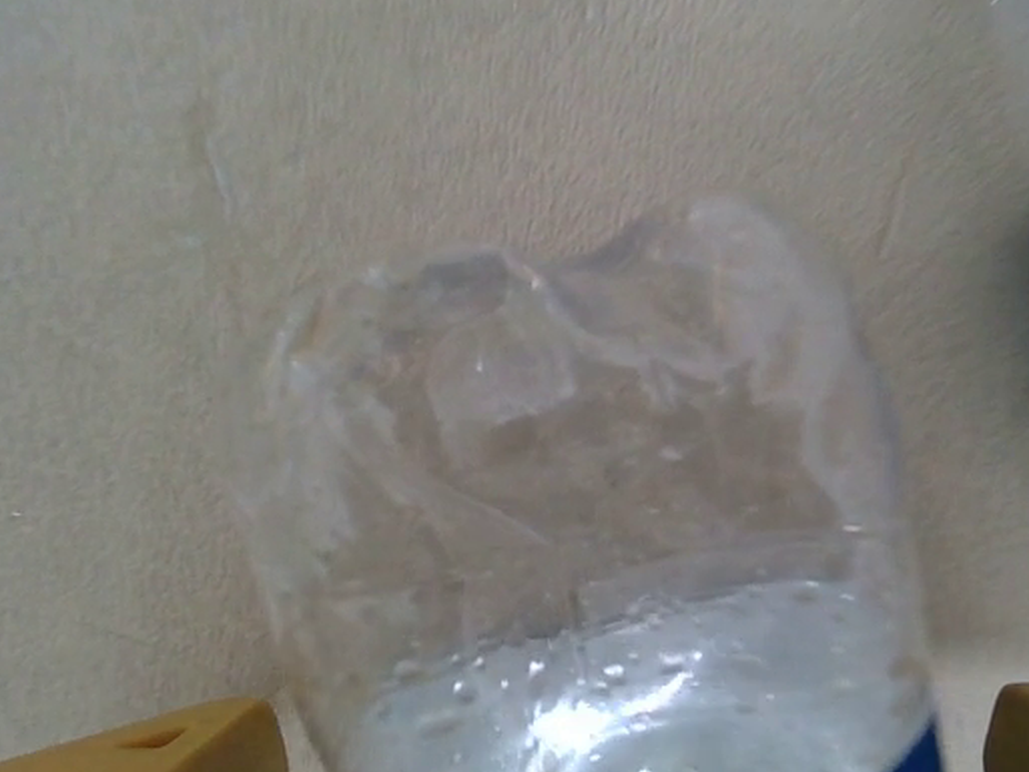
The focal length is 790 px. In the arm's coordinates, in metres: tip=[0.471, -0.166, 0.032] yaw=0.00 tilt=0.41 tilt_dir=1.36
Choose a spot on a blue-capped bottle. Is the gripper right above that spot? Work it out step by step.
Blue-capped bottle: at (570, 506)
Going straight down, the gripper lands at: (621, 692)
Gap right in the image ~ -0.007 m
Gap up in the image ~ 0.026 m
Image right, in the arm's axes = (cos(yaw), sin(yaw)) = (cos(0.00), sin(0.00)) = (1.000, 0.000)
Image up, in the arm's axes = (-sin(yaw), cos(yaw)) = (0.000, 1.000)
Move = gap right * image right + gap up * image up = -0.007 * (1.000, 0.000) + 0.026 * (0.000, 1.000) = (-0.007, 0.026) m
Goal = tip + move = (0.471, -0.166) + (-0.007, 0.026) = (0.464, -0.140) m
Distance to move = sqrt((-0.007)**2 + 0.026**2) = 0.027 m
Lined up (within 0.02 m)? 0.027 >= 0.02, so no
